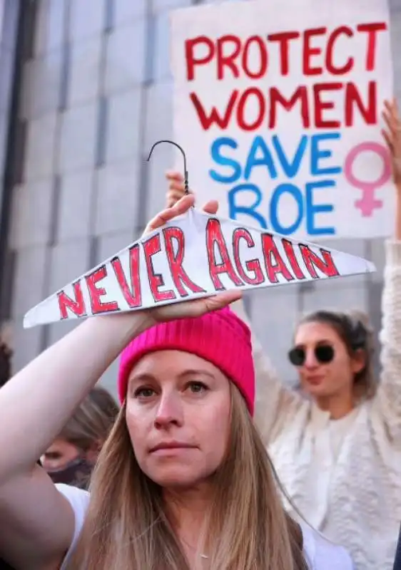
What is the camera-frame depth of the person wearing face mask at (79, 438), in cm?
134.5
